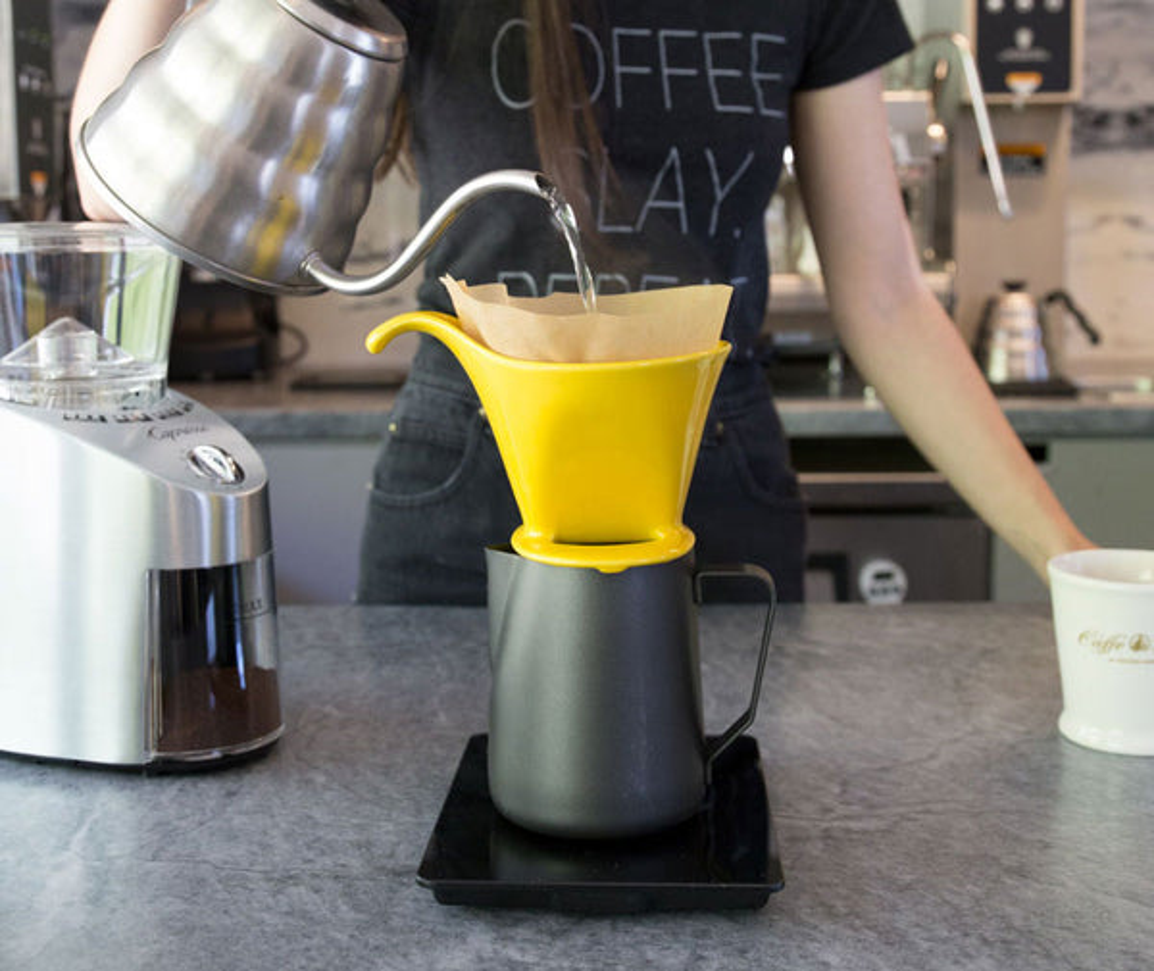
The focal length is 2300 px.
width of the yellow pour-over dripper? A rough figure will do.
Answer:
164 mm
Let's figure out how wide the black metal pitcher is. A rough figure will do.
Answer:
118 mm
Along the viewing direction, how far away is the silver kettle in background at x=1022, y=335? A rough figure will do.
Answer:
2768 mm
Camera-to-brown paper filter range? A rough figure will do.
Answer:
1002 mm
Kindly provide the distance between the brown paper filter at x=599, y=327 and the black metal pitcher at x=602, y=695. A rough figure will do.
Answer:
166 mm
